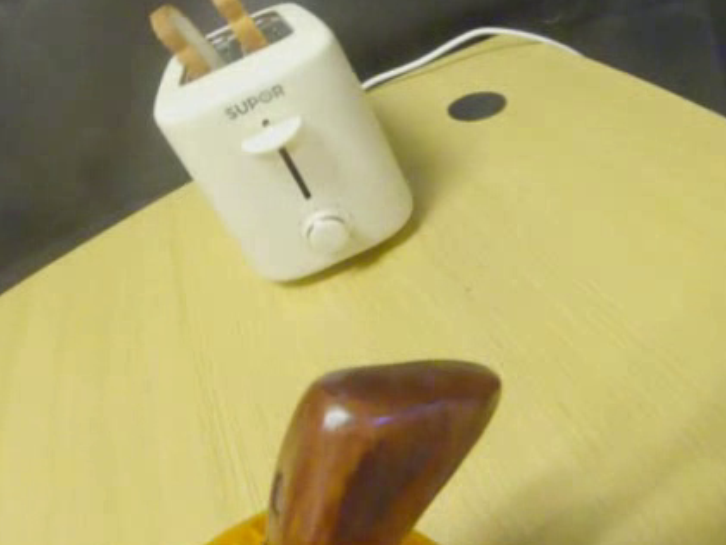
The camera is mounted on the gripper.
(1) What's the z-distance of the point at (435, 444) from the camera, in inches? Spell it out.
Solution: three inches
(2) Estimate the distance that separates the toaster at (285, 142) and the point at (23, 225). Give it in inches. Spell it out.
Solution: twenty-three inches
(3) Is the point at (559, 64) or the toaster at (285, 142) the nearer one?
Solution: the toaster at (285, 142)
